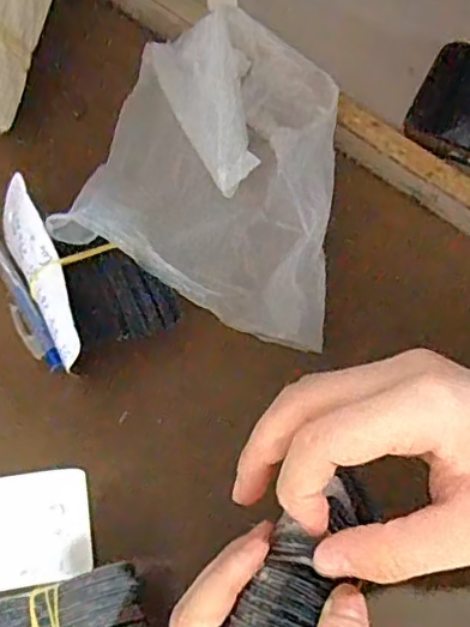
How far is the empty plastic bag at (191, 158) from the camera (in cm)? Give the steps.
Edges: (49, 216), (320, 352)
True size ≈ 16.8 cm
Apparent size = √((320 - 49)² + (352 - 216)²) = 303 px
Focal length ≈ 680 px
Depth = focal length × true size / apparent size = 680 × 16.8 / 303 = 37.7 cm
